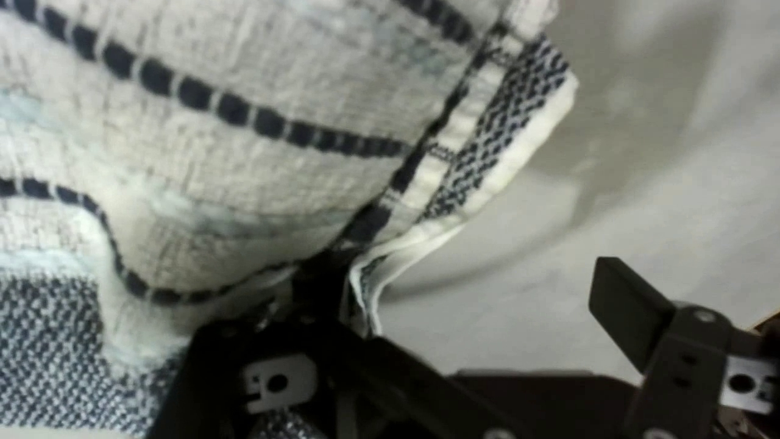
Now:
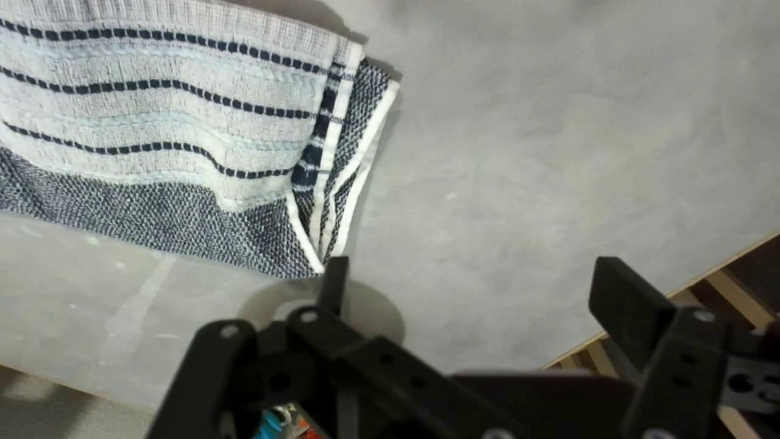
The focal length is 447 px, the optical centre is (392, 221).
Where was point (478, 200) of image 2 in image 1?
[620, 179]
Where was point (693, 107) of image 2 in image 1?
out of view
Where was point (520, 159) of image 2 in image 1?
[723, 92]
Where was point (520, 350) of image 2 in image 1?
hidden
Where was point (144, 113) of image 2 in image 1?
out of view
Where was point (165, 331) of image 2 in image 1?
out of view
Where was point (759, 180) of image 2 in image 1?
out of view
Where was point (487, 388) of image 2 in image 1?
on the gripper
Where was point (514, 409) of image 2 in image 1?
on the gripper
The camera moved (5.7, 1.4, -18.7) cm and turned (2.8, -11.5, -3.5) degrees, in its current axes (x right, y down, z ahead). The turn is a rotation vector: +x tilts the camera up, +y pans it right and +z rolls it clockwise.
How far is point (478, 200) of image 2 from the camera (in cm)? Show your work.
In image 1: (620, 179)
Lens distortion: small
Without the rotation = (620, 179) rotated by (-2.8, 11.5, 3.5) degrees = (749, 216)
Parallax in x = 749 - 478 = 271 px
Pixels from centre = 749 - 392 = 357 px
Depth = (focal length × move right - pixels from centre × move ahead) / parallax = (447 × 5.7 - 357 × (-18.7)) / 271 = (2547.9 - (-6675.9)) / 271 = 9223.8 / 271 = 34.0 cm
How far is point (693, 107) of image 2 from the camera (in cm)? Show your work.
In image 1: out of view, so can't triangulate
Depth by eye ≈ 30.3 cm
